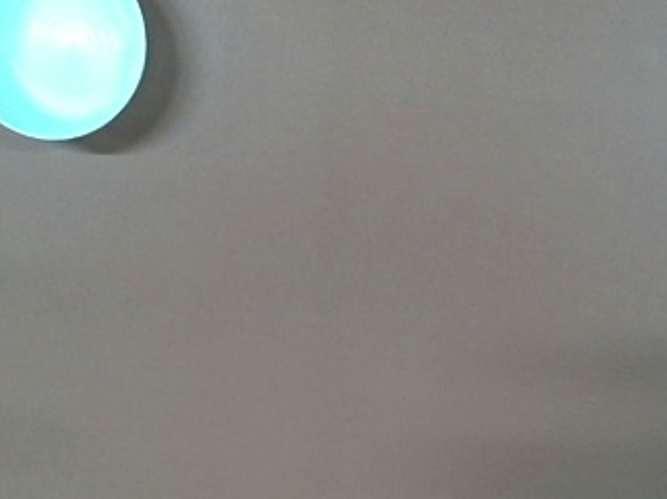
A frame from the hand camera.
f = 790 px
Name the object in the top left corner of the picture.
A bowl
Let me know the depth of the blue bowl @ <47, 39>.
0.531 meters.
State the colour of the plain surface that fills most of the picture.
Greyish brown
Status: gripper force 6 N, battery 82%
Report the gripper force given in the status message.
6 N
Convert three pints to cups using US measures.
Three US pints equal six US cups.
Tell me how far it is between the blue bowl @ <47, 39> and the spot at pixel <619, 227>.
0.400 meters.
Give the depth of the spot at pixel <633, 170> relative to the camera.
0.531 meters.
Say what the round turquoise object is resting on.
A plain grey-brown surface
